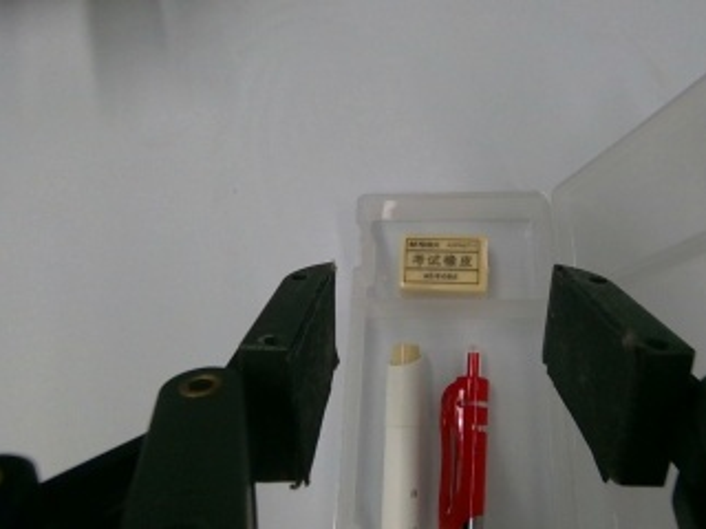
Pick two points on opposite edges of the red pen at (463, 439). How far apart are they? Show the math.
Physical span ≈ 1.5 cm
Edges: (441, 439), (485, 440)
Span in pixels = √((485 − 441)² + (440 − 439)²) = 44 px
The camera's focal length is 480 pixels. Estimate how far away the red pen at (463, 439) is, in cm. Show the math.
Depth = focal length × physical span / span in pixels = 480 × 1.5 / 44 = 16.4 cm
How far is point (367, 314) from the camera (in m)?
0.186
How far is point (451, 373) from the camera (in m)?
0.175
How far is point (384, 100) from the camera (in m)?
0.223
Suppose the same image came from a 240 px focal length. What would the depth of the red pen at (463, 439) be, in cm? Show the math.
Depth = focal length × physical span / span in pixels = 240 × 1.5 / 44 = 8.2 cm
